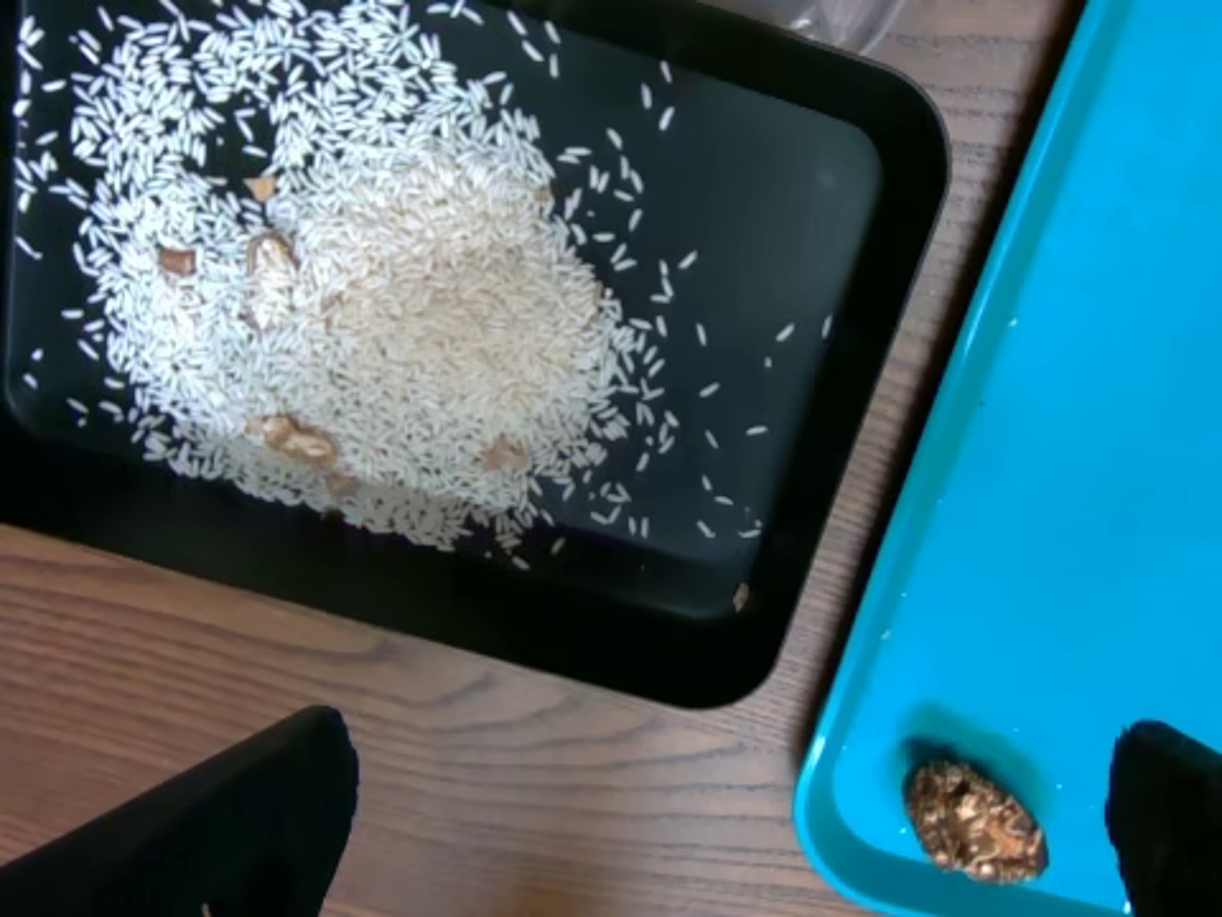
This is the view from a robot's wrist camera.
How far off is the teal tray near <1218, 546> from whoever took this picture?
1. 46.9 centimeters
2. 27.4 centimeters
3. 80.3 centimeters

2

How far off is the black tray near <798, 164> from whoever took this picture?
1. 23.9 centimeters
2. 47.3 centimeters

1

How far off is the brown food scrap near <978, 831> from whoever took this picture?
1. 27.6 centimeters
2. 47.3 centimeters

1

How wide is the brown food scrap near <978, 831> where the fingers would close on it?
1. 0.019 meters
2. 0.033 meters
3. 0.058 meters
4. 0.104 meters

2

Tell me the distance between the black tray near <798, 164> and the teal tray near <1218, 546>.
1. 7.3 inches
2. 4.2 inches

1

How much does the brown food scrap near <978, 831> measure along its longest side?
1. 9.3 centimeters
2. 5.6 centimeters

2

